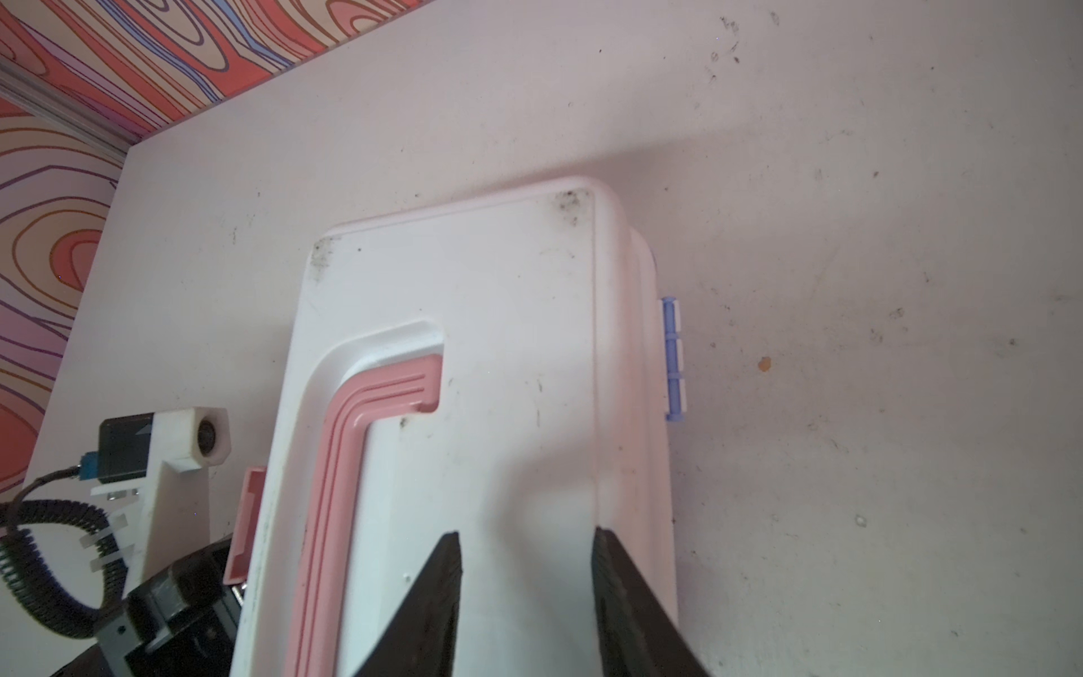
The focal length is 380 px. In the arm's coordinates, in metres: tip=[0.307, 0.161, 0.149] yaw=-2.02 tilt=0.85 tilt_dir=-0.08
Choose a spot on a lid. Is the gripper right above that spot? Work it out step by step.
Lid: at (503, 328)
Spot straight below the gripper: (532, 545)
Offset right in the image ≈ -0.009 m
Offset up in the image ≈ 0.060 m
Image right, in the arm's axes = (cos(yaw), sin(yaw)) = (cos(-2.02), sin(-2.02)) = (-0.434, -0.901)
Image up, in the arm's axes = (-sin(yaw), cos(yaw)) = (0.901, -0.434)
Move = offset right × image right + offset up × image up = -0.009 × (-0.434, -0.901) + 0.060 × (0.901, -0.434) = (0.058, -0.018) m
New position = tip + move = (0.307, 0.161) + (0.058, -0.018) = (0.365, 0.143) m
Length of the move = √(0.058² + (-0.018)²) = 0.061 m
Lined up (within 0.02 m)? 0.061 ≥ 0.02, so no
